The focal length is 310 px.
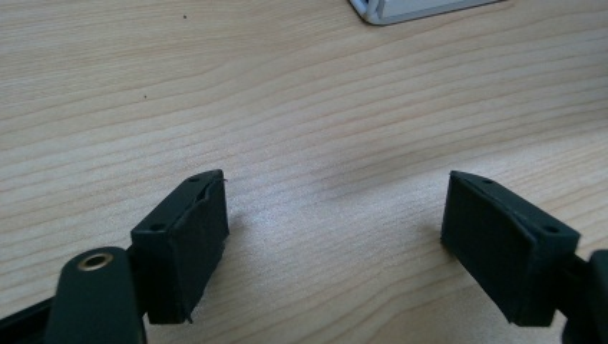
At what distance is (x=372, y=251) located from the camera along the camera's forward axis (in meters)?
0.102

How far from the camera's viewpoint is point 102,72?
0.466ft

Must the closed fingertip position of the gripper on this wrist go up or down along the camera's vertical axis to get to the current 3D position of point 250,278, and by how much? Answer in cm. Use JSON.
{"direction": "down", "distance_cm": 2.6}

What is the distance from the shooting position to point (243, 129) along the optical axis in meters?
0.126

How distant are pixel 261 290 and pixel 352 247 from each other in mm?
32

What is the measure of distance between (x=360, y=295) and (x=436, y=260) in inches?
1.10

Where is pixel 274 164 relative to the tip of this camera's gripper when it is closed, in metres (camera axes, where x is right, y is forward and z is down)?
(-0.021, 0.005, -0.011)

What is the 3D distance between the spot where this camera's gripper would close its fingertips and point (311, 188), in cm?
0.7

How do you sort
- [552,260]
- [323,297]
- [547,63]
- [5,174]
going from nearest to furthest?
[552,260], [323,297], [5,174], [547,63]

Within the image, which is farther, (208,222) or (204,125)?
(204,125)

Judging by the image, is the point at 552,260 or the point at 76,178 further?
the point at 76,178

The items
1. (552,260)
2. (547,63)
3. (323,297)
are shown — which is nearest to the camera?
(552,260)

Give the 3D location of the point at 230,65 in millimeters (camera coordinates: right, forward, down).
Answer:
(-34, 144, -50)

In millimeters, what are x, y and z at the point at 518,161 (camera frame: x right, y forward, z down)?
(83, 120, -4)

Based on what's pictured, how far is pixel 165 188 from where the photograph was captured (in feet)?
0.372

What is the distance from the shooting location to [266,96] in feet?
0.443

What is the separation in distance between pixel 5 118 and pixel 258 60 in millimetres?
109

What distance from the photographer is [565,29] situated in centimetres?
15.7

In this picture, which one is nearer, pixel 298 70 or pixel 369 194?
pixel 369 194

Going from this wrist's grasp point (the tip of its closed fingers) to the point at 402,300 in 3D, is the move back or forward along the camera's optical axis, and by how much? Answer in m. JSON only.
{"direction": "back", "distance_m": 0.018}

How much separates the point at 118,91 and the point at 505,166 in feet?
0.537

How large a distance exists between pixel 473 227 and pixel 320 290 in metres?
0.048

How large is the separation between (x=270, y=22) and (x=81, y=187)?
115 mm

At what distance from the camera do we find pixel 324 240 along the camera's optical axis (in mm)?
104

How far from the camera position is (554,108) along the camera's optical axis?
132mm

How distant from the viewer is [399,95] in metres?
0.135

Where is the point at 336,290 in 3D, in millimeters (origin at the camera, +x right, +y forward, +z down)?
(10, 96, 37)
